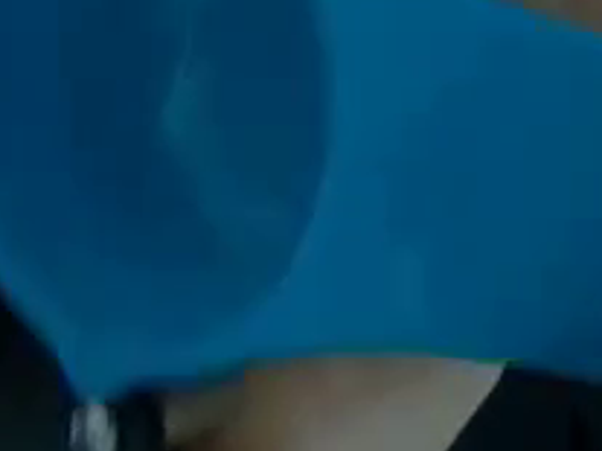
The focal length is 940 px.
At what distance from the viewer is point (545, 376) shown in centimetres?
9.3

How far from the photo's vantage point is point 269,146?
0.471ft

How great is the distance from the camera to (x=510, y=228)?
3.69 inches

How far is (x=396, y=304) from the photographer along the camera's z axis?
100mm

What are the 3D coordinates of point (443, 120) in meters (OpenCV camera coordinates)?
(0.015, -0.011, 0.095)

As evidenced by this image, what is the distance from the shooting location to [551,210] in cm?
9.2

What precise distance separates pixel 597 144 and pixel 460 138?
0.045 ft

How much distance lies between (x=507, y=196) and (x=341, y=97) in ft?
0.066

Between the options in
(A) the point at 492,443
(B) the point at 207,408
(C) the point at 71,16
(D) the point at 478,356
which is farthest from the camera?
(B) the point at 207,408

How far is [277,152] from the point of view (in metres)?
0.143

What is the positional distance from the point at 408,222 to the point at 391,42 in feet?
0.061

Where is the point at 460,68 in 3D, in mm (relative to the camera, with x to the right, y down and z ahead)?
(16, -16, 93)

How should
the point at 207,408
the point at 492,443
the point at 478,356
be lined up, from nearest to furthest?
the point at 492,443 → the point at 478,356 → the point at 207,408

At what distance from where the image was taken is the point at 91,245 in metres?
0.143

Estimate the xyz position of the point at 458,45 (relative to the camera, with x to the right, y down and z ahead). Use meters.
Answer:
(0.016, -0.018, 0.093)

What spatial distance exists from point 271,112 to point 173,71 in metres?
0.017

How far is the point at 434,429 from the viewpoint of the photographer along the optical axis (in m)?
0.152

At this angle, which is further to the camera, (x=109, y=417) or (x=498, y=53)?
(x=109, y=417)

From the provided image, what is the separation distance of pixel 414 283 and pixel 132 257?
0.056 metres

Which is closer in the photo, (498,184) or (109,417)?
(498,184)

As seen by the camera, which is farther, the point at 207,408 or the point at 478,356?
the point at 207,408

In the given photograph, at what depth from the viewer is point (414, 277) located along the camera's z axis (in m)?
0.099

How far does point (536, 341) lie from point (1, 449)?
0.118 meters
